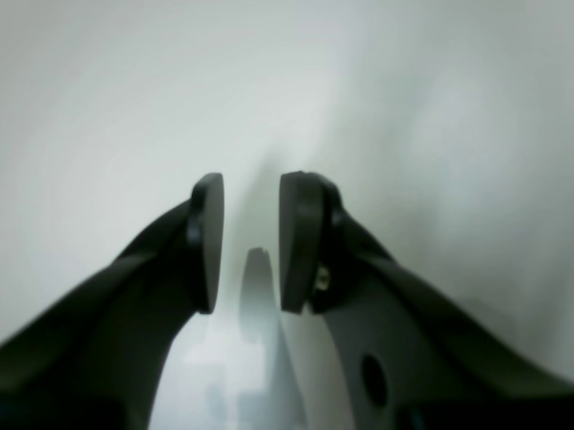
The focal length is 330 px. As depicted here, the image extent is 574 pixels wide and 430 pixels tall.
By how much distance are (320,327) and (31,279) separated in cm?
15.7

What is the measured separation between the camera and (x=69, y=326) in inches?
2.10

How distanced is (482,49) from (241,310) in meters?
0.195

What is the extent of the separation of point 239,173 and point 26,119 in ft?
0.432

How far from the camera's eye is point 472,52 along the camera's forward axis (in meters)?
0.188

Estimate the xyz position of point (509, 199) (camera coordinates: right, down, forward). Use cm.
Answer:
(11.5, -0.8, 17.5)

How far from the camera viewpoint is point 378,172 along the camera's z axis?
0.580 ft

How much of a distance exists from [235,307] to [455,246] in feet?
0.384

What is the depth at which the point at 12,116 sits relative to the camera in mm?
180

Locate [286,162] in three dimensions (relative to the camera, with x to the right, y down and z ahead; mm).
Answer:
(-1, -29, 178)

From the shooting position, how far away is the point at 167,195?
174 mm

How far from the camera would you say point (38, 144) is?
0.584ft

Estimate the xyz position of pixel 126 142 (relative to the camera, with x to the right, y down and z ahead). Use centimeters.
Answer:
(-9.1, -4.1, 17.9)

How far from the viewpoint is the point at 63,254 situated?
6.65 inches

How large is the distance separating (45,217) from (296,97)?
15.6cm

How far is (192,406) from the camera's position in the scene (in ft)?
0.521

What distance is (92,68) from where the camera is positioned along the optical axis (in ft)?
0.607

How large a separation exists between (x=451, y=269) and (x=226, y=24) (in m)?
0.185
